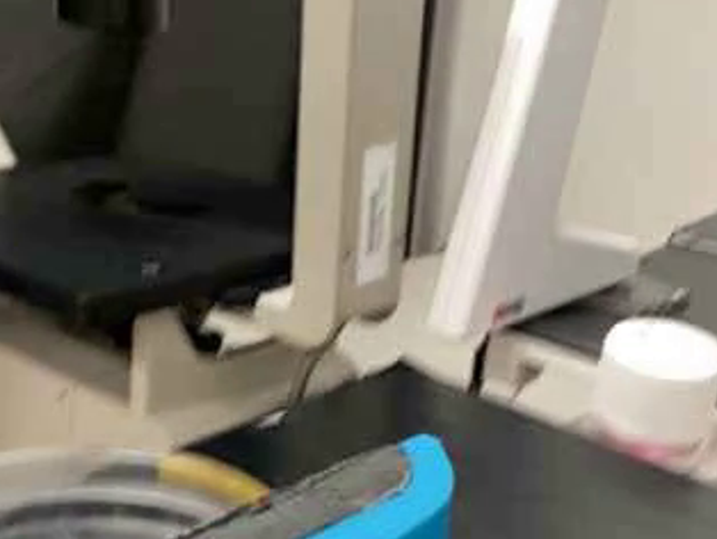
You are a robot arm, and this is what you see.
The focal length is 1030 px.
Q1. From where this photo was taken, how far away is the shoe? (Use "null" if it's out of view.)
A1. null

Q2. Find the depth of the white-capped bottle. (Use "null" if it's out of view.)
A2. Approximately 318 mm.

